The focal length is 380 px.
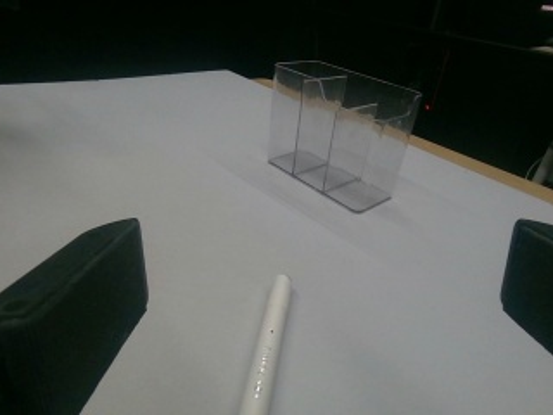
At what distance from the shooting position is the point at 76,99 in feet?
1.69

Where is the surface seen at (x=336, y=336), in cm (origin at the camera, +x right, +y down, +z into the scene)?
(3.4, 7.4, 21.4)

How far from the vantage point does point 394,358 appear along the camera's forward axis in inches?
8.08

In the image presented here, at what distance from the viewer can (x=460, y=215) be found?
355 mm

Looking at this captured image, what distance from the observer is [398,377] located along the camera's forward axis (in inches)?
7.67

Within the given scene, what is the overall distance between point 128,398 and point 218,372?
42mm

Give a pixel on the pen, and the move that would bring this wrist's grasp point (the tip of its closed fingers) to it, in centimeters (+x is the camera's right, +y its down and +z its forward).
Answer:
(265,357), offset (-1.6, 6.6, 7.1)

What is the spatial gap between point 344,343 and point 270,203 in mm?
156

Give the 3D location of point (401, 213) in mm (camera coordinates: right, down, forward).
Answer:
(116, 6, 347)

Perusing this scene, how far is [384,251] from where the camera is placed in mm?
292

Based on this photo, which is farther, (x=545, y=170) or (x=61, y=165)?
(x=545, y=170)

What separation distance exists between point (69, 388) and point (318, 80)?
300 mm

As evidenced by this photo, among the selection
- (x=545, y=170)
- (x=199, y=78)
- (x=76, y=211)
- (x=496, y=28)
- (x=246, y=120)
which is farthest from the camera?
(x=496, y=28)

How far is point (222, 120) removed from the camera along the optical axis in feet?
1.69

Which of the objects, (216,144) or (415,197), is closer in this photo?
(415,197)

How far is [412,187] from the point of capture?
15.57 inches

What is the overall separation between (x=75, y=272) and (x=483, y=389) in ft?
0.69

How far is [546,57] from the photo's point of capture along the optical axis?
106.8cm
